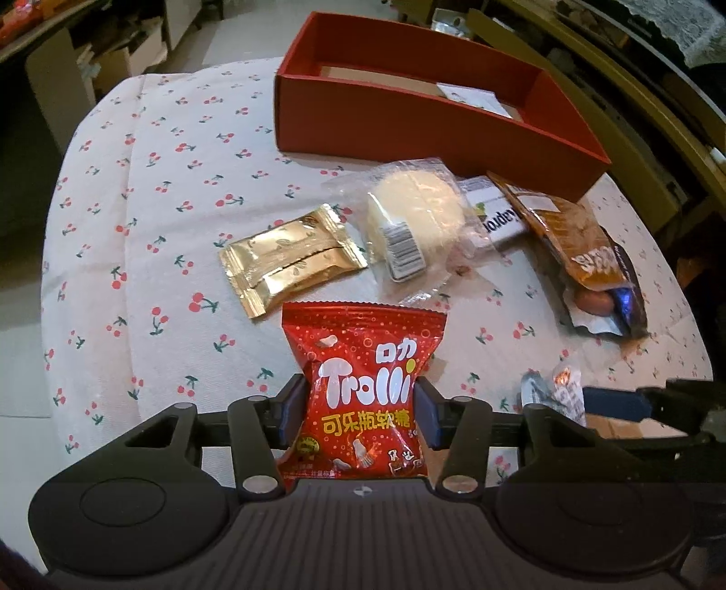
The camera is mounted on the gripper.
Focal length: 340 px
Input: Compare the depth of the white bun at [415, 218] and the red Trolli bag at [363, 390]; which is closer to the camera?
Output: red Trolli bag
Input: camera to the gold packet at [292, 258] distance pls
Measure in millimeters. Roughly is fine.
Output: 192
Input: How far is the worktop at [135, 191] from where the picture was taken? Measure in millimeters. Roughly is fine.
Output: 205
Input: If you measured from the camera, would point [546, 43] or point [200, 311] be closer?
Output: point [200, 311]
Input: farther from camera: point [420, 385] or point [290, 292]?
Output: point [290, 292]
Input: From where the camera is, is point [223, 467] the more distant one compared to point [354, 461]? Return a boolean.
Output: true
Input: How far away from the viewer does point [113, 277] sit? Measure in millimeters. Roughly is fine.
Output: 173
